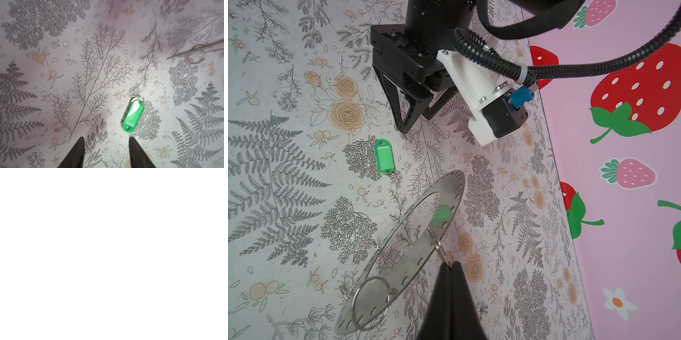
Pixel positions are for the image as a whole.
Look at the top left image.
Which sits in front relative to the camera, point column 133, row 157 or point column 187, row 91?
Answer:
Going with point column 133, row 157.
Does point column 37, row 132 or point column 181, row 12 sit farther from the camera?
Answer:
Farther: point column 181, row 12
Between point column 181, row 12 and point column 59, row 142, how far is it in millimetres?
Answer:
Somewhere around 261 mm.
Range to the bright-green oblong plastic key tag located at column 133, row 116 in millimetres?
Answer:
I'd estimate 138 mm.
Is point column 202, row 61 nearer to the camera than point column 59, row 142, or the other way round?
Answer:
It's point column 59, row 142.
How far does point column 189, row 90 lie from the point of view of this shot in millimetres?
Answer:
Close to 159 mm.
